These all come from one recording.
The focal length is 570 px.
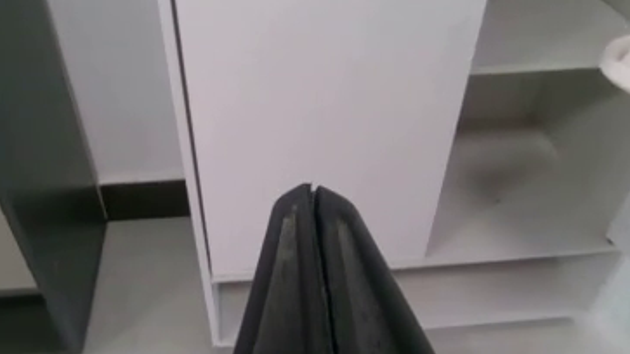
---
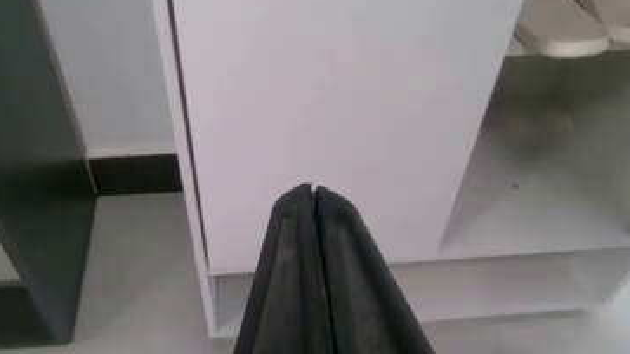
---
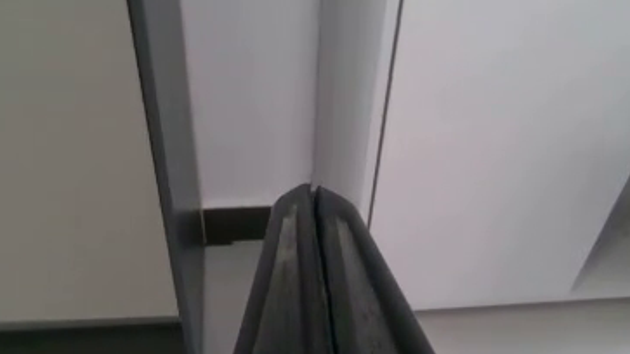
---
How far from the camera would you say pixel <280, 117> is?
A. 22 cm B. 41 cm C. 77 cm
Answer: C
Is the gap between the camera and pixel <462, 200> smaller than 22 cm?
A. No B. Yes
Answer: A
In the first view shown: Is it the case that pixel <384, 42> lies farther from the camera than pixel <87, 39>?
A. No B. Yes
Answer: A
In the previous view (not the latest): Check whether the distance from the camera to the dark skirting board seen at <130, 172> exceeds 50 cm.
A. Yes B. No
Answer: A
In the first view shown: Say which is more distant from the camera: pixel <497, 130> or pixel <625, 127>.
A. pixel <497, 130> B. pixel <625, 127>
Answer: A
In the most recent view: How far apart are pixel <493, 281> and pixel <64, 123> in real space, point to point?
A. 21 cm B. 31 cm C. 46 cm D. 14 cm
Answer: C
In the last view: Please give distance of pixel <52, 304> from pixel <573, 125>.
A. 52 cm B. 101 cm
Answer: A
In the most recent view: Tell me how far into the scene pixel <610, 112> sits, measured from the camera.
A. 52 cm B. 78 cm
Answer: A
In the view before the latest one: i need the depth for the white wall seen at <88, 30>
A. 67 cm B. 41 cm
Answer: A
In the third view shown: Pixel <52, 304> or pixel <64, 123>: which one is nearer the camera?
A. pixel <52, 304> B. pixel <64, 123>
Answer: B
